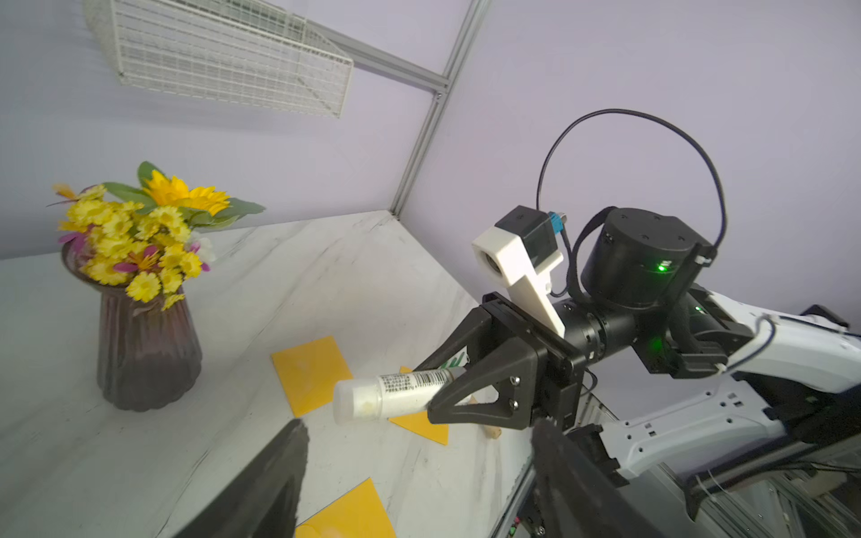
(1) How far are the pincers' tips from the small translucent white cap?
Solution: ~4.0in.
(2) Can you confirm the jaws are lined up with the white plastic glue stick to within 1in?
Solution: No.
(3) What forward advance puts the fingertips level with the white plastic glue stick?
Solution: ~3.0in.
